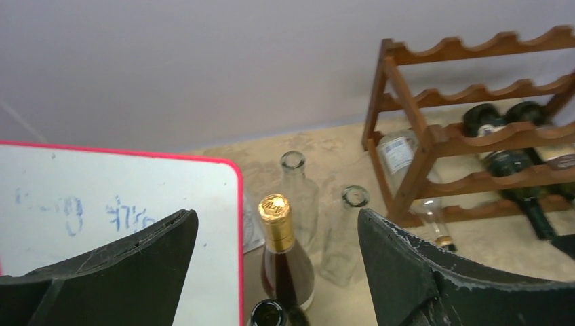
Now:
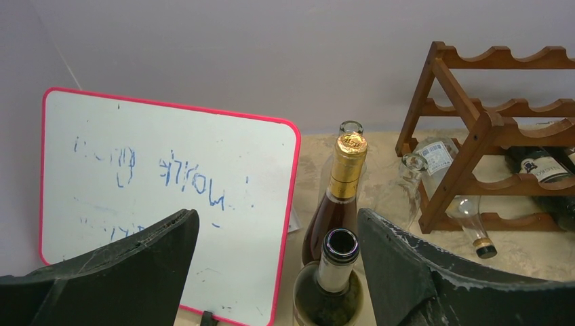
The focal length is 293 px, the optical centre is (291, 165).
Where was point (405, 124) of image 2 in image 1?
[367, 120]
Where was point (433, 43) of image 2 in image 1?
[383, 41]
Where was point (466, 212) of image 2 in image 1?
[428, 211]
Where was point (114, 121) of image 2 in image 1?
[52, 170]
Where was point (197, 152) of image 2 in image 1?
[142, 196]
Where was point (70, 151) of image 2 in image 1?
[13, 203]
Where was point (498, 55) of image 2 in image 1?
[450, 47]
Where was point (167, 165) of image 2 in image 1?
[115, 211]
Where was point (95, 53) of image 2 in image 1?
[27, 86]
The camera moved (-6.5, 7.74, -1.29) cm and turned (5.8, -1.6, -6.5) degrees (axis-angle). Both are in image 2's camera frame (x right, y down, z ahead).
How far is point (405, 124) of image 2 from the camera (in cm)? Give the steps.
In image 1: (367, 120)
Lens distortion: small
With the camera's turn undone = (367, 120) rotated by (-5.8, 1.6, 6.5) degrees = (378, 159)
Parallax in y = 159 − 124 = 35 px
Pixels from centre = 159 − 165 = -6 px
Depth = (focal length × move down − pixels from centre × move ahead) ÷ parallax = (293 × 7.74 − (-6) × (-1.29)) ÷ 35 = (2267.82 − 7.74) ÷ 35 = 2260.08 ÷ 35 = 64.6 cm
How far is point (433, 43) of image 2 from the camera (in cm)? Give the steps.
In image 1: (383, 41)
Lens distortion: small
With the camera's turn undone = (383, 41) rotated by (-5.8, 1.6, 6.5) degrees = (400, 85)
Parallax in y = 85 − 43 = 42 px
Pixels from centre = 85 − 165 = -80 px
Depth = (focal length × move down − pixels from centre × move ahead) ÷ parallax = (293 × 7.74 − (-80) × (-1.29)) ÷ 42 = (2267.82 − 103.2) ÷ 42 = 2164.62 ÷ 42 = 51.5 cm
